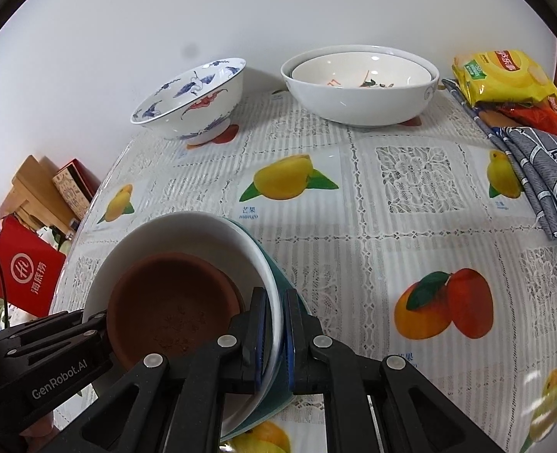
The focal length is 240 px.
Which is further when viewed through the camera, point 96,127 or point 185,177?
point 96,127

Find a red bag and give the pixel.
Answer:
(27, 277)

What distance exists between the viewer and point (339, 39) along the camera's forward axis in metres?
0.277

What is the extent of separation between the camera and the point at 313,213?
0.194 m

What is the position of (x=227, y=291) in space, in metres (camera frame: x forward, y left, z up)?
(0.112, 0.025, -0.032)

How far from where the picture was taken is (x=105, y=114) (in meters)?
0.392

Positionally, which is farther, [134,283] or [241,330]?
[134,283]

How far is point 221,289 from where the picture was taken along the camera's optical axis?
0.372 ft

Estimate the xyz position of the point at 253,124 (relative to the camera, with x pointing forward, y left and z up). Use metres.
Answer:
(0.304, 0.033, 0.140)

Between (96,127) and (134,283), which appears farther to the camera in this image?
(96,127)

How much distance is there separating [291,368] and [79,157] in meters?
0.759

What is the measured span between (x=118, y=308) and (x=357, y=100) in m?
0.244

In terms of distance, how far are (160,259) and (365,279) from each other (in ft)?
0.427

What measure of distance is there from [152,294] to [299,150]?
0.655 ft

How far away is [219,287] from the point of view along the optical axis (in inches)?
4.49

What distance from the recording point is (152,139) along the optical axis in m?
0.369

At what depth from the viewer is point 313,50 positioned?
0.916 ft

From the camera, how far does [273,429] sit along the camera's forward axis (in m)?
0.109
